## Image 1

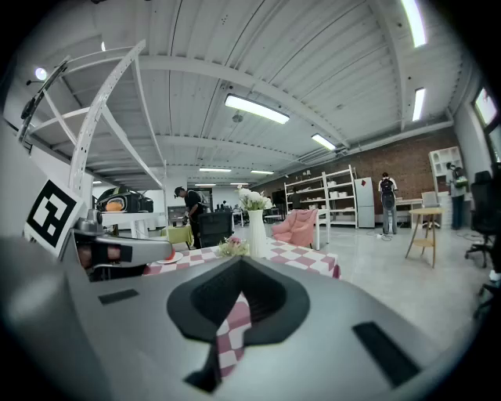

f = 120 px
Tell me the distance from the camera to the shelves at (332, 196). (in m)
~3.67 m
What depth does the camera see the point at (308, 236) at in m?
~1.72 m
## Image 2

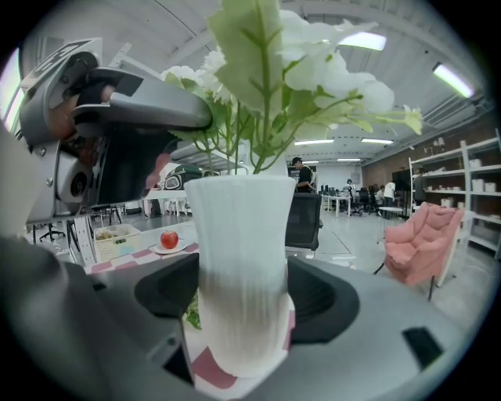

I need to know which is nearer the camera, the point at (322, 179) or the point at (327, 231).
the point at (327, 231)
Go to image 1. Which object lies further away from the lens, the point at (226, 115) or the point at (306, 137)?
the point at (306, 137)
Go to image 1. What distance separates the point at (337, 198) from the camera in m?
~3.50 m
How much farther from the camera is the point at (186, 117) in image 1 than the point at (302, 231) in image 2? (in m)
0.83 m
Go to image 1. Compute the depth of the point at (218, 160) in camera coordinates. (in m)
~4.40 m
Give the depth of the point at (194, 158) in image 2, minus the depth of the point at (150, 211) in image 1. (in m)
-0.21 m
